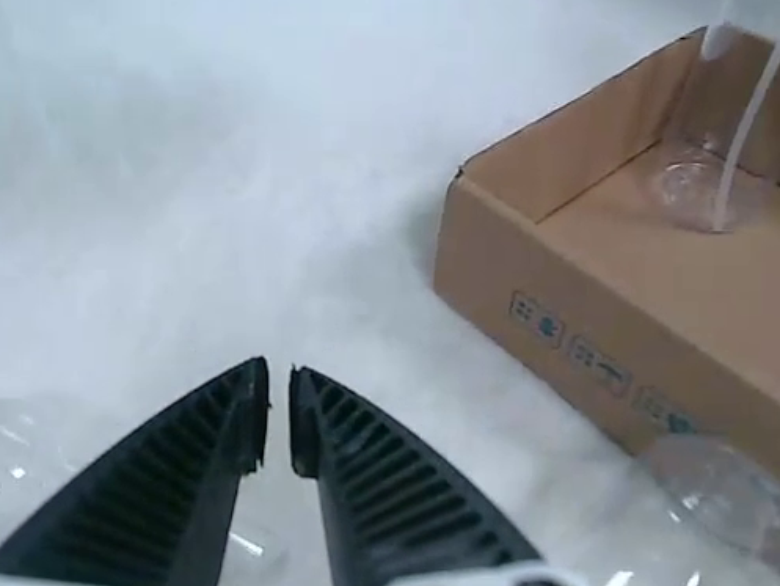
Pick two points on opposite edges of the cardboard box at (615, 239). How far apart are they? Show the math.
True span ≈ 13.3 cm
Opposite edges: (540, 119), (747, 451)
Span in pixels = √((747 − 540)² + (451 − 119)²) = 391 px
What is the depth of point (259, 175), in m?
0.319
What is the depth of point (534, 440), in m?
0.231
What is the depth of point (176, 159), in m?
0.326
